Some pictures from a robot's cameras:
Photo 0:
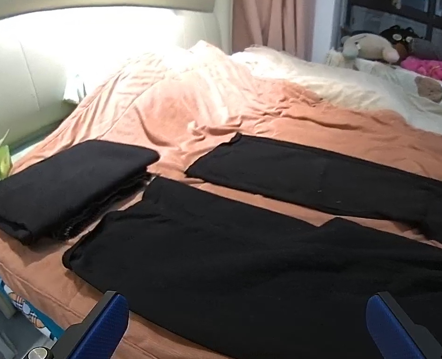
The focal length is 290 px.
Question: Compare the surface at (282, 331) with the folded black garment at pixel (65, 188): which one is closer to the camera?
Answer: The surface at (282, 331)

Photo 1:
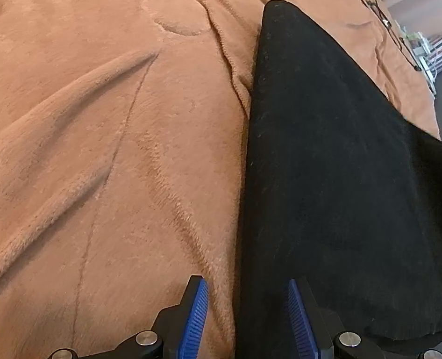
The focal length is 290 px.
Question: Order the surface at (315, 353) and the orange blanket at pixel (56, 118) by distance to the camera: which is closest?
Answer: The surface at (315, 353)

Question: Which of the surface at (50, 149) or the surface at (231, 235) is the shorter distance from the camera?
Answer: The surface at (50, 149)

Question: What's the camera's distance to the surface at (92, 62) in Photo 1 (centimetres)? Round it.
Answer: 13cm

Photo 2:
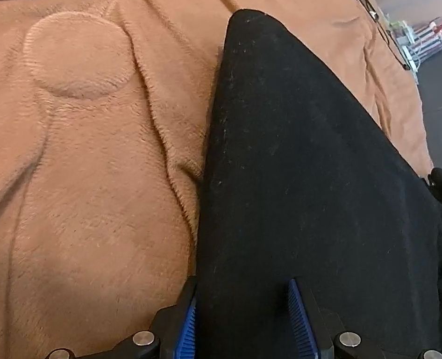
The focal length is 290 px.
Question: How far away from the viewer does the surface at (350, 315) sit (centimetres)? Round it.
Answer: 15cm

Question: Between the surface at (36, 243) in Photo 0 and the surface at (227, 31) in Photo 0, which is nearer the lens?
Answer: The surface at (36, 243) in Photo 0

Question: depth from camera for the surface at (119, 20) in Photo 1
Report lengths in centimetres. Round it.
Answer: 15cm

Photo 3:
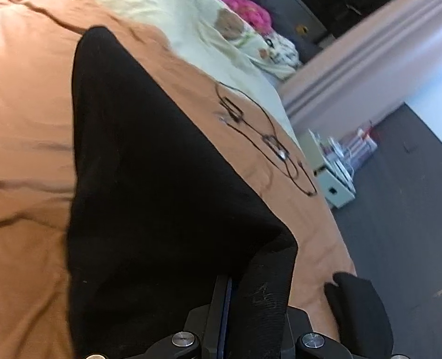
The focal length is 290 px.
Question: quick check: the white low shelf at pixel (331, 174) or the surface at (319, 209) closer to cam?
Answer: The surface at (319, 209)

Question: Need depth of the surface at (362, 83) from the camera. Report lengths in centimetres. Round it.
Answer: 155cm

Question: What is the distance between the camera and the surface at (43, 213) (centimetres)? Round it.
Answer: 29cm

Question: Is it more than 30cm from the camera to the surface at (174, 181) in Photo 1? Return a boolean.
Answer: False

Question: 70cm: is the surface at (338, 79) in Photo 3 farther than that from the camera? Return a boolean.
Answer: True

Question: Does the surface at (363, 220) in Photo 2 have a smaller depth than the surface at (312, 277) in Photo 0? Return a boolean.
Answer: True

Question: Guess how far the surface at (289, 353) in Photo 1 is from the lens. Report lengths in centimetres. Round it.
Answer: 12cm

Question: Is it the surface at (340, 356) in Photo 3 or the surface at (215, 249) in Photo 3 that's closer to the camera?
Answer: The surface at (340, 356) in Photo 3

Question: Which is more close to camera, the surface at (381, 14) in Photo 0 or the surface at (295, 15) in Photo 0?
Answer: The surface at (295, 15) in Photo 0

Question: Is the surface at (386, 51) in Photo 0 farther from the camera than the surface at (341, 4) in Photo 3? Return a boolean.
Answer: False

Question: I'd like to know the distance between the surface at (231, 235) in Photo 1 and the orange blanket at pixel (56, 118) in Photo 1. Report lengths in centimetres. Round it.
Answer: 10cm

